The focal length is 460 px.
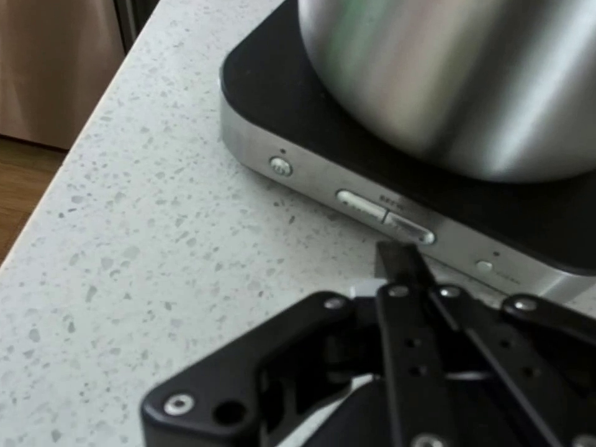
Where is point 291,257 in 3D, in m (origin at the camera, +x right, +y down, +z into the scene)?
(-0.003, 0.014, 0.182)

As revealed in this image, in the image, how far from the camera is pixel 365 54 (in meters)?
0.154

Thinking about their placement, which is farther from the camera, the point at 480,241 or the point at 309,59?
the point at 309,59

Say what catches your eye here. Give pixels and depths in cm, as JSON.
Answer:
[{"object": "smaller round button", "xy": [483, 267], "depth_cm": 17.0}, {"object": "long split button", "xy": [390, 220], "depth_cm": 17.5}]

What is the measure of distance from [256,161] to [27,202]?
1.184 m

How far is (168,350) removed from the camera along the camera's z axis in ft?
0.509

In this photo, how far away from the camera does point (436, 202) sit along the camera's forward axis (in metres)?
0.161

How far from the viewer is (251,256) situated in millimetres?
179

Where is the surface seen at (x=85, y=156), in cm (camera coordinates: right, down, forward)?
(-8.9, -2.8, 19.4)

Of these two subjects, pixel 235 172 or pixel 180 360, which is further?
pixel 235 172

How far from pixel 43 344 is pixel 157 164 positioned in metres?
0.083

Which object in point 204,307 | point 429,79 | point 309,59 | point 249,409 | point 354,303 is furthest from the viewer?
point 309,59

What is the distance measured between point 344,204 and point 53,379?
0.116 metres

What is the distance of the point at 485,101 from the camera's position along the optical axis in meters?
0.142

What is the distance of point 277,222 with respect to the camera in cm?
19.0

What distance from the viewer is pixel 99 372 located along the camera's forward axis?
0.148 meters

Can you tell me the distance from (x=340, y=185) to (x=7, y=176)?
127.6 cm

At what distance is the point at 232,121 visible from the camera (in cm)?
17.7
